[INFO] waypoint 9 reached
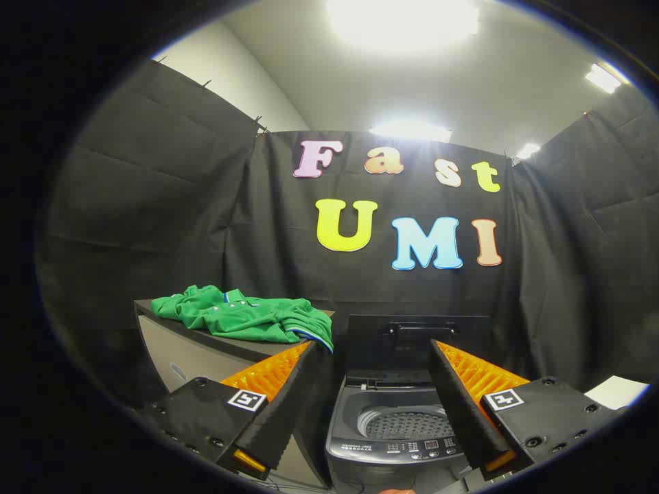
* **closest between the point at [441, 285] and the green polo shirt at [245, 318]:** green polo shirt at [245, 318]
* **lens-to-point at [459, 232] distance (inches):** 41.1
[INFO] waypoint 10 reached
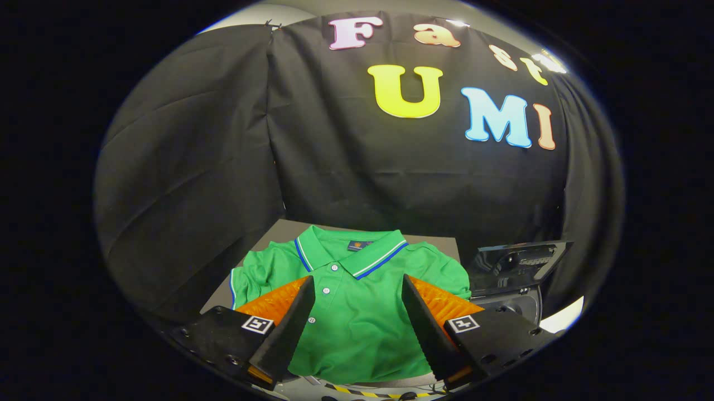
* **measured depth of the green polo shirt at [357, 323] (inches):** 6.4
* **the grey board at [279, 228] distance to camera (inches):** 14.5
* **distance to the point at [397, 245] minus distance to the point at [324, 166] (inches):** -20.1
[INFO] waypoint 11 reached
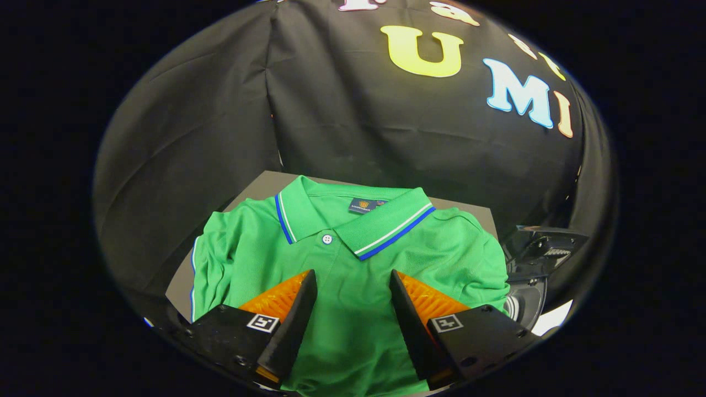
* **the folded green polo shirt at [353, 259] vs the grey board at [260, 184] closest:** folded green polo shirt
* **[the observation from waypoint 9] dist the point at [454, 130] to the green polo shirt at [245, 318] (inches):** 125.1
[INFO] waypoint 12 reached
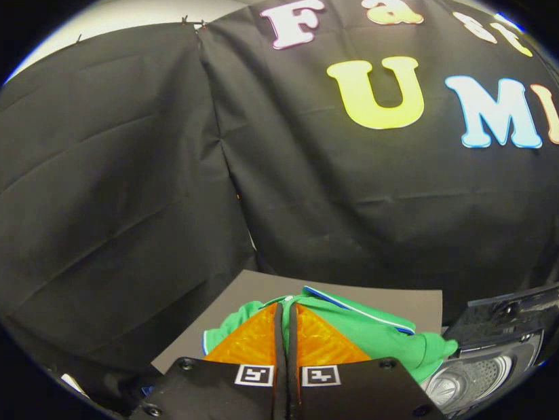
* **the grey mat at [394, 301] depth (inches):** 10.8
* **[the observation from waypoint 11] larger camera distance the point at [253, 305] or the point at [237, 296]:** point at [237, 296]
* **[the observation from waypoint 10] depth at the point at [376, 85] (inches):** 23.4
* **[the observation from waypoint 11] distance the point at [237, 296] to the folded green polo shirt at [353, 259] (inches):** 4.4
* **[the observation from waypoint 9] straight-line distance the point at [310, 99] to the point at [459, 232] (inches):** 97.7
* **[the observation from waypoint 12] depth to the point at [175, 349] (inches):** 10.4
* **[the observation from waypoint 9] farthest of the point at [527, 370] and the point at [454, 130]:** point at [454, 130]
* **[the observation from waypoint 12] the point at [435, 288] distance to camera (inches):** 29.1
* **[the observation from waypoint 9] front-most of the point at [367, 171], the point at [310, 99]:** point at [367, 171]
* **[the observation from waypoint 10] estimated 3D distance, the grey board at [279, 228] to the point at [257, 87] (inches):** 28.3
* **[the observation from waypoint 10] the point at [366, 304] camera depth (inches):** 7.3
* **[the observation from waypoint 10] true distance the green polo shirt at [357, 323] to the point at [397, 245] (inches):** 5.9
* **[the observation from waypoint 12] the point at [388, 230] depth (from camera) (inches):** 29.9
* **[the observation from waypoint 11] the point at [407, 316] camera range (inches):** 3.3
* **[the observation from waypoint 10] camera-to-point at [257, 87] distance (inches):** 20.1
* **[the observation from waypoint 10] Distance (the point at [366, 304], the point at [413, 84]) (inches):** 33.7
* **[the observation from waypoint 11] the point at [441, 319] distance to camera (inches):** 2.4
